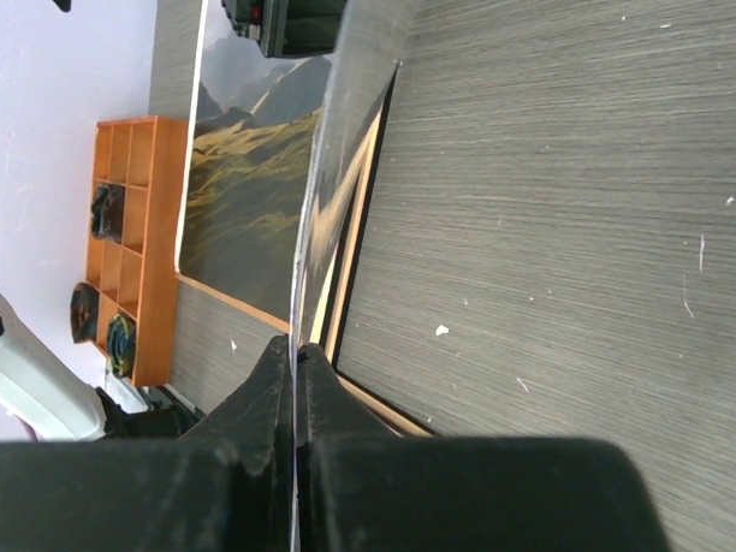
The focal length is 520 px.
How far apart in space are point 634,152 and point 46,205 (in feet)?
2.58

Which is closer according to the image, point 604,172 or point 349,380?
point 604,172

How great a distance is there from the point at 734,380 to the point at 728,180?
88mm

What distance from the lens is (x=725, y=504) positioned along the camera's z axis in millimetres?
246

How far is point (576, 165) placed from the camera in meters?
0.30

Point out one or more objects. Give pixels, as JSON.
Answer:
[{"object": "clear pane", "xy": [351, 123]}]

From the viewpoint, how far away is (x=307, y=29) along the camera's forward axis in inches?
13.01

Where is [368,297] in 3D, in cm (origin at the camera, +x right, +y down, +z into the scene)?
(-0.1, 1.7, 40.7)

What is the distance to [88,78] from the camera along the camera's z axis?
752mm

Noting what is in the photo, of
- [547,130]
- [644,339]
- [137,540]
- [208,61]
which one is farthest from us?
[208,61]

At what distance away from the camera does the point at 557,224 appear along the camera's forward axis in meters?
0.30

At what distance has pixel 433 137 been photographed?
0.36 metres

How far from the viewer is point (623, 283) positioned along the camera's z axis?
27.8 centimetres

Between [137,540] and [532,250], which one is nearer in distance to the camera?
[137,540]

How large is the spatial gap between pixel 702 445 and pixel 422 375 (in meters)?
0.16

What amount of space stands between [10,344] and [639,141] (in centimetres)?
45.9

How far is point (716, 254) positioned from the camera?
0.825ft

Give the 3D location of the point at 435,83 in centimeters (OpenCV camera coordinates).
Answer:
(4.5, -13.2, 36.5)
